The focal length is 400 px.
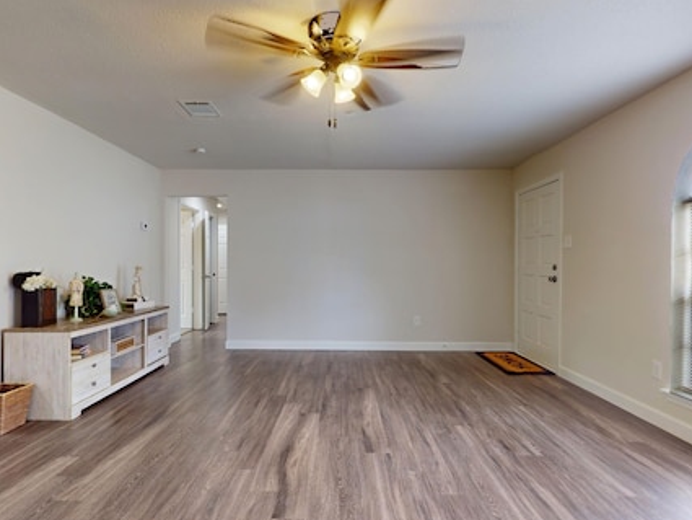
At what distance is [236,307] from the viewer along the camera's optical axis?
17.5 ft

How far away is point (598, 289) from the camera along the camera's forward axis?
141 inches

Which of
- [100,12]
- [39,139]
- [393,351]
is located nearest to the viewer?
[100,12]

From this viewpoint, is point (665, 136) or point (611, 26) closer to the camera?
point (611, 26)

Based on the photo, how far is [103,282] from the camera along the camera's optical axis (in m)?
3.95

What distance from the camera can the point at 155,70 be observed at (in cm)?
257

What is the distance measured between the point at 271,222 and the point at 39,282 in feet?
9.22

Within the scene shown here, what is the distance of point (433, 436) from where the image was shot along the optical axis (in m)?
2.68

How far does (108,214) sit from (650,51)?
15.5 ft

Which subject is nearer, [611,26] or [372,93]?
[611,26]

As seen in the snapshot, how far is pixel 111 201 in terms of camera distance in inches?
167

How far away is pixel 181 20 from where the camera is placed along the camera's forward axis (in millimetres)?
2045

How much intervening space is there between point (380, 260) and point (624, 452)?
3.38 metres

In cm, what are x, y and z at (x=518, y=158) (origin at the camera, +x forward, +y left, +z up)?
(485, -206, 121)

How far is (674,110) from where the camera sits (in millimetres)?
2774

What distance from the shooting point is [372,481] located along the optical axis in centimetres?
211

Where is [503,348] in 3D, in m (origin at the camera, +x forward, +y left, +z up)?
(5.33, -2.08, -1.17)

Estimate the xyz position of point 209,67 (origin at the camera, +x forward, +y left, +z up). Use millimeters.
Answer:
(2530, 873, 1220)

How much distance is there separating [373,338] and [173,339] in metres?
2.85

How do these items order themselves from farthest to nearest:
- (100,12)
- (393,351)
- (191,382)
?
(393,351), (191,382), (100,12)

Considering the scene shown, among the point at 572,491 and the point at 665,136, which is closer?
the point at 572,491

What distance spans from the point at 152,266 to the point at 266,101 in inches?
123

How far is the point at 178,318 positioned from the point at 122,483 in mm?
3953
